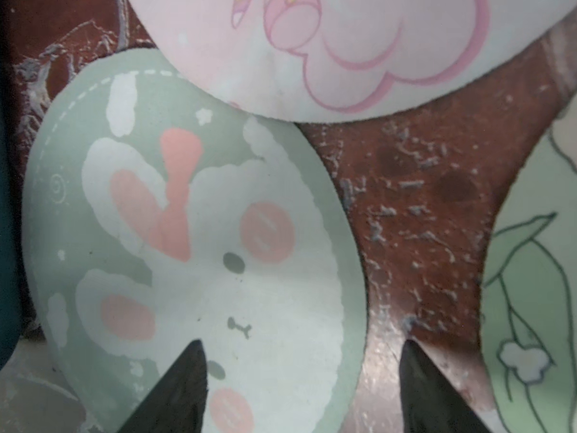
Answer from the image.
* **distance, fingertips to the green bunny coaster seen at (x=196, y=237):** 0.060 m
